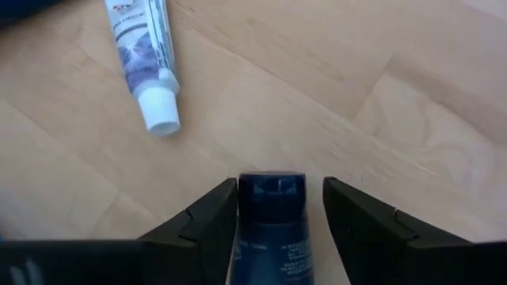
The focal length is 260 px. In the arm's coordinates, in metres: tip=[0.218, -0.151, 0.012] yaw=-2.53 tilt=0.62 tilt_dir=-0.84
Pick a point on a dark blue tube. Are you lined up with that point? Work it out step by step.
Dark blue tube: pixel (272, 218)
Spot straight below the gripper: (279, 187)
Offset right in the image ≈ -0.003 m
Offset up in the image ≈ -0.013 m
Image right, in the arm's axes = (cos(yaw), sin(yaw)) = (cos(-2.53), sin(-2.53)) = (-0.819, -0.574)
Image up, in the arm's axes = (-sin(yaw), cos(yaw)) = (0.574, -0.819)
Move = offset right · image right + offset up · image up = -0.003 · (-0.819, -0.574) + (-0.013) · (0.574, -0.819) = (-0.005, 0.012) m
New position = tip + move = (0.218, -0.151) + (-0.005, 0.012) = (0.213, -0.139) m
Length of the move = √((-0.005)² + 0.012²) = 0.013 m
Lined up (within 0.02 m)? 0.013 < 0.02, so yes
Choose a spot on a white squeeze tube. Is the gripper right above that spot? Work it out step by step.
White squeeze tube: pixel (146, 55)
Spot straight below the gripper: (279, 187)
Offset right in the image ≈ -0.062 m
Offset up in the image ≈ 0.063 m
Image right, in the arm's axes = (cos(yaw), sin(yaw)) = (cos(-2.53), sin(-2.53)) = (-0.819, -0.574)
Image up, in the arm's axes = (-sin(yaw), cos(yaw)) = (0.574, -0.819)
Move = offset right · image right + offset up · image up = -0.062 · (-0.819, -0.574) + 0.063 · (0.574, -0.819) = (0.087, -0.016) m
New position = tip + move = (0.218, -0.151) + (0.087, -0.016) = (0.305, -0.167) m
Length of the move = √(0.087² + (-0.016)²) = 0.088 m
Lined up (within 0.02 m)? 0.088 ≥ 0.02, so no
